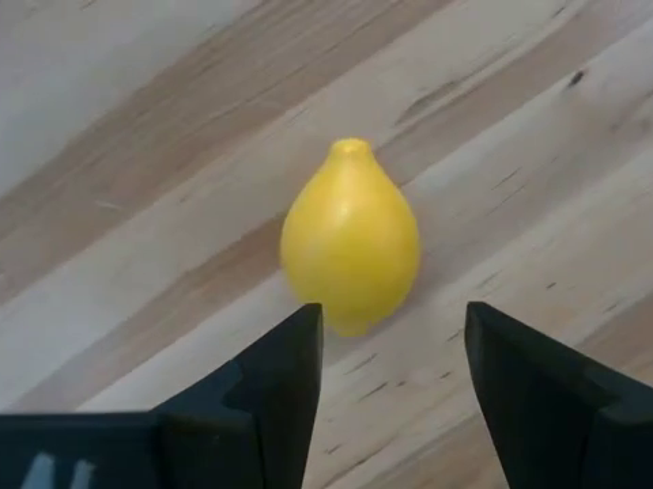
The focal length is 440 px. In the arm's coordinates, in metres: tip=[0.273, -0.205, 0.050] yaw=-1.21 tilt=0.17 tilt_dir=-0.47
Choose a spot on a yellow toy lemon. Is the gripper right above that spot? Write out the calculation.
Yellow toy lemon: at (351, 232)
Spot straight below the gripper: (375, 279)
Offset right in the image ≈ -0.008 m
Offset up in the image ≈ 0.016 m
Image right, in the arm's axes = (cos(yaw), sin(yaw)) = (cos(-1.21), sin(-1.21)) = (0.353, -0.936)
Image up, in the arm's axes = (-sin(yaw), cos(yaw)) = (0.936, 0.353)
Move = offset right × image right + offset up × image up = -0.008 × (0.353, -0.936) + 0.016 × (0.936, 0.353) = (0.012, 0.013) m
Target = tip + move = (0.273, -0.205) + (0.012, 0.013) = (0.285, -0.192) m
Distance to move = √(0.012² + 0.013²) = 0.018 m
Lined up (within 0.02 m)? 0.018 < 0.02, so yes
